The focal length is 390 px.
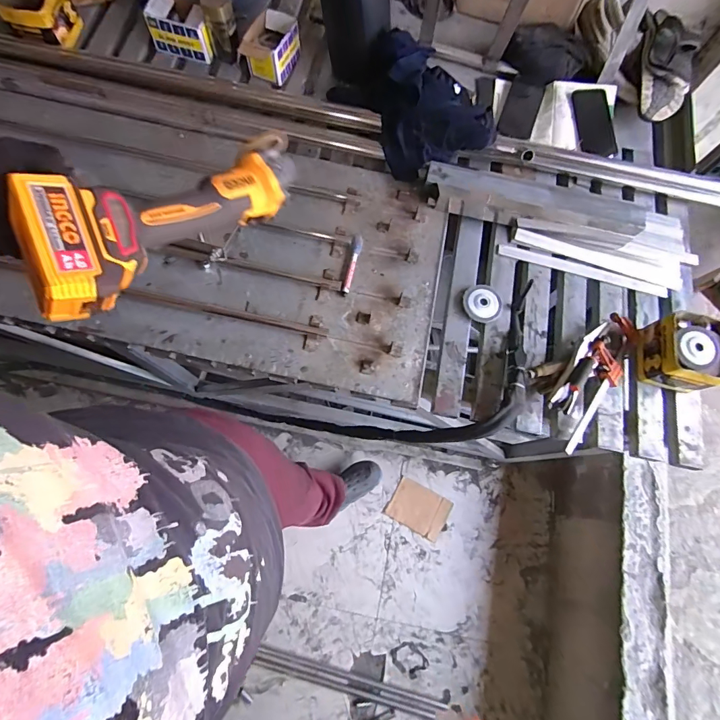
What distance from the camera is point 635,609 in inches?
42.72

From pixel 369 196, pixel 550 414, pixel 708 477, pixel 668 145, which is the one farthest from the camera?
pixel 708 477

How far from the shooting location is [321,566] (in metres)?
1.391

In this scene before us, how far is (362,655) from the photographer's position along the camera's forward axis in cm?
132.1

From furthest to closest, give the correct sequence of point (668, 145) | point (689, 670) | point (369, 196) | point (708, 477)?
point (708, 477)
point (689, 670)
point (668, 145)
point (369, 196)

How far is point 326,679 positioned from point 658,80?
1.864 metres

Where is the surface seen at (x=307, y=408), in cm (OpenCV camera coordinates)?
(-19.0, 17.5, 143.2)

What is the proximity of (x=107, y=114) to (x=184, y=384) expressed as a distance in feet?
2.610

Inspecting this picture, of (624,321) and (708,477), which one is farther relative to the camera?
(708,477)

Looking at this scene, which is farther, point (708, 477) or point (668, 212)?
point (708, 477)

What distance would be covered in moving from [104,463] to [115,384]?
114.6 cm

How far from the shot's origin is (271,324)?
2.364ft

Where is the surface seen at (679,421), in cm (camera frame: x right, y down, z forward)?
(59.5, 11.3, 73.3)

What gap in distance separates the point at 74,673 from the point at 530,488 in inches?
63.32

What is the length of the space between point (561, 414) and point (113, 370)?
1307 mm

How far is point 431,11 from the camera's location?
83.2 centimetres

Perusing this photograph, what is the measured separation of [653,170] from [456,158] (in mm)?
427

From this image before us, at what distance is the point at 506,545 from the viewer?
4.795 ft

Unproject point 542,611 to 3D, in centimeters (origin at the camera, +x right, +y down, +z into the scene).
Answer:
(63.3, 87.5, 137.0)

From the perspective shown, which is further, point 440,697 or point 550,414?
point 440,697

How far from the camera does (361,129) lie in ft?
2.791

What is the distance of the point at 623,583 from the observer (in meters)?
1.106

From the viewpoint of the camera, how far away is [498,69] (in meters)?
0.910
